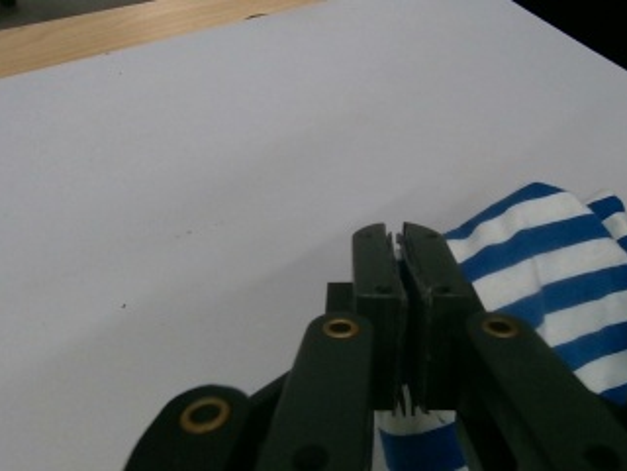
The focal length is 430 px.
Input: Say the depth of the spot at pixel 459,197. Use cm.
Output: Approximately 26.6 cm
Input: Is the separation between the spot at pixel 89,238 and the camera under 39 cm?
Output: Yes
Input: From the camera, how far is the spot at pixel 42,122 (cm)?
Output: Approximately 27.2 cm
